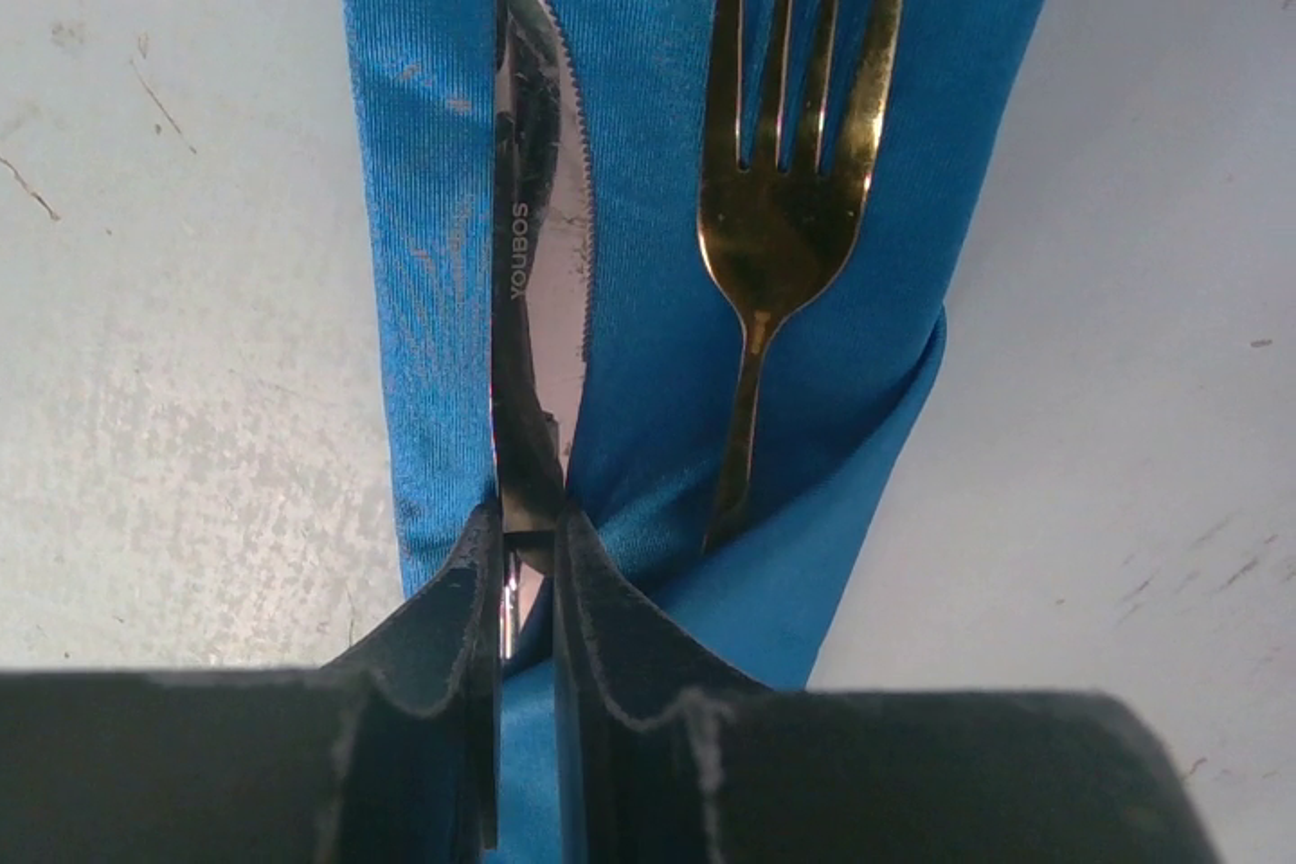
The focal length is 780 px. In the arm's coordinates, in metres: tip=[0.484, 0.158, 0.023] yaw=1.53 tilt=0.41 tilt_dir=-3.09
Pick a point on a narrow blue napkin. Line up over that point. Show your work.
Narrow blue napkin: pixel (854, 360)
Going straight down, the gripper lands at: (533, 496)
Offset right in the image ≈ 0.056 m
Offset up in the image ≈ 0.034 m
Image right, in the arm's axes = (cos(yaw), sin(yaw)) = (cos(1.53), sin(1.53)) = (0.041, 0.999)
Image up, in the arm's axes = (-sin(yaw), cos(yaw)) = (-0.999, 0.041)
Move = offset right × image right + offset up × image up = 0.056 × (0.041, 0.999) + 0.034 × (-0.999, 0.041) = (-0.032, 0.057) m
Target = tip + move = (0.484, 0.158) + (-0.032, 0.057) = (0.452, 0.215) m
Distance to move = √((-0.032)² + 0.057²) = 0.065 m
Lined up to begin with (within 0.02 m)? 0.065 ≥ 0.02, so no
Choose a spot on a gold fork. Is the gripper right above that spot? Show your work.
Gold fork: pixel (778, 216)
Going straight down, the gripper lands at: (533, 496)
Offset right in the image ≈ 0.040 m
Offset up in the image ≈ 0.059 m
Image right, in the arm's axes = (cos(yaw), sin(yaw)) = (cos(1.53), sin(1.53)) = (0.041, 0.999)
Image up, in the arm's axes = (-sin(yaw), cos(yaw)) = (-0.999, 0.041)
Move = offset right × image right + offset up × image up = 0.040 × (0.041, 0.999) + 0.059 × (-0.999, 0.041) = (-0.057, 0.042) m
Target = tip + move = (0.484, 0.158) + (-0.057, 0.042) = (0.427, 0.200) m
Distance to move = √((-0.057)² + 0.042²) = 0.071 m
Lined up (within 0.02 m)? 0.071 ≥ 0.02, so no
